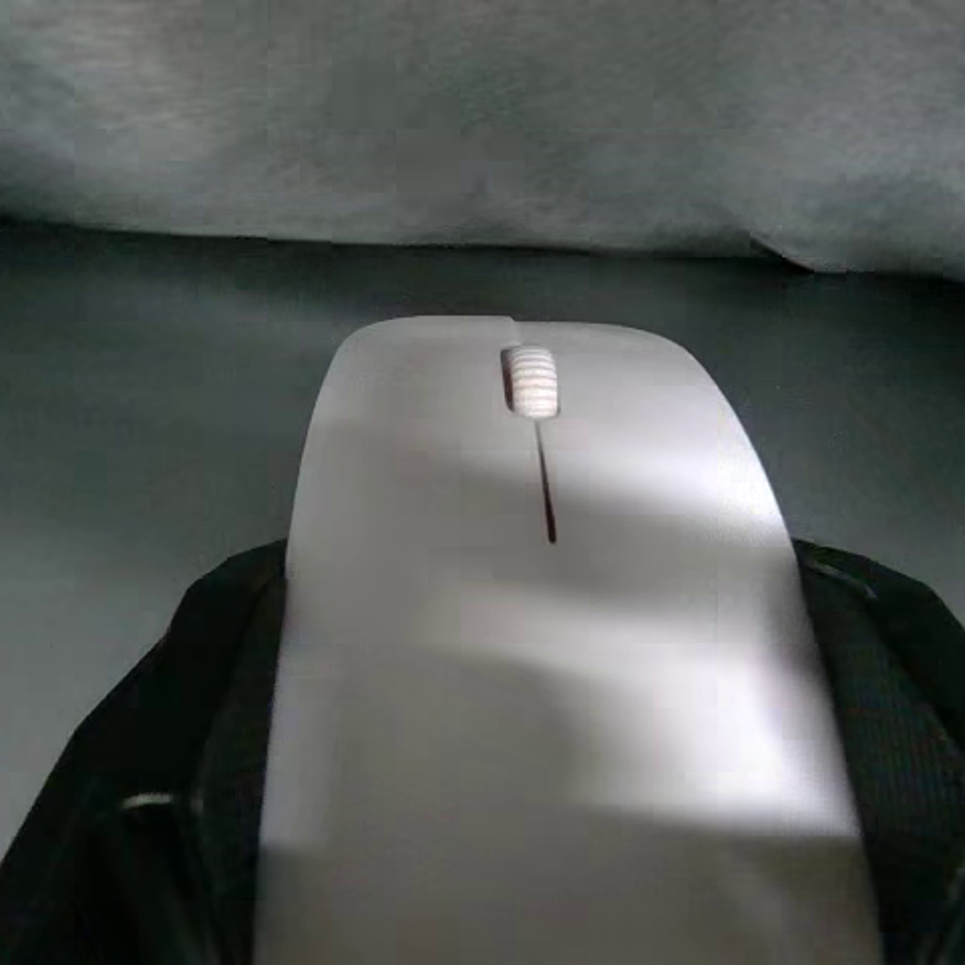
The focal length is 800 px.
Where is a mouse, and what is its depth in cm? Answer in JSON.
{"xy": [555, 742], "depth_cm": 7.3}
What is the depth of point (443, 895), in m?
0.066
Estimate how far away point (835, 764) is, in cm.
7.4
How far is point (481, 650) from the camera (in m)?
0.078
